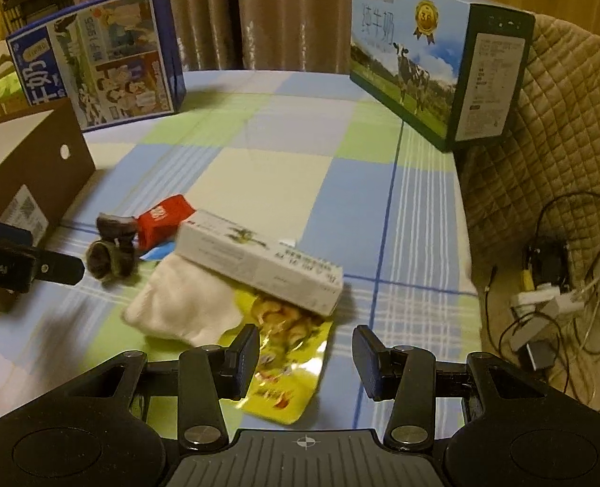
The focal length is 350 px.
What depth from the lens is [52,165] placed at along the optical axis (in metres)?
0.342

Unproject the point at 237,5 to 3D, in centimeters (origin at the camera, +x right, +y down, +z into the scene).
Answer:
(-29.1, -109.6, 134.0)

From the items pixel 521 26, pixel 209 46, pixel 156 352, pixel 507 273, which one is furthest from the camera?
pixel 209 46

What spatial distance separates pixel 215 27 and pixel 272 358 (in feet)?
5.210

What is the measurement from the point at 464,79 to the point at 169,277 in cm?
37.3

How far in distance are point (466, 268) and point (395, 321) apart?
0.093m

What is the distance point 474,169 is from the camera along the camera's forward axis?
586 mm

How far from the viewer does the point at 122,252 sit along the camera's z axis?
29.4 centimetres

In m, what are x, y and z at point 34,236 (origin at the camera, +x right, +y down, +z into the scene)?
(-0.302, -0.009, 0.319)

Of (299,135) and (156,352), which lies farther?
(299,135)

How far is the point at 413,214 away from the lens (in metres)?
0.351

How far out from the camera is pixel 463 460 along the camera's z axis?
0.154 feet

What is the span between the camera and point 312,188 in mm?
385

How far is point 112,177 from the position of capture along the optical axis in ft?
1.383

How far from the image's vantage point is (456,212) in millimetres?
351

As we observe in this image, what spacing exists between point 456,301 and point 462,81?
10.07 inches

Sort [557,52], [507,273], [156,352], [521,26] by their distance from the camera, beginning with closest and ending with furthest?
1. [156,352]
2. [521,26]
3. [557,52]
4. [507,273]

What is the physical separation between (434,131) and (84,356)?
1.542ft

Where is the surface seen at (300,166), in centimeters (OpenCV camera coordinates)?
(0.1, -9.2, 41.3)

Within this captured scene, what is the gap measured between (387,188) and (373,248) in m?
0.093

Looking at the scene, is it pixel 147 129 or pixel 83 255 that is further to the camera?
pixel 147 129

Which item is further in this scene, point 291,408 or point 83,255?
point 83,255

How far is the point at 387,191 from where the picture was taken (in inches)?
14.81
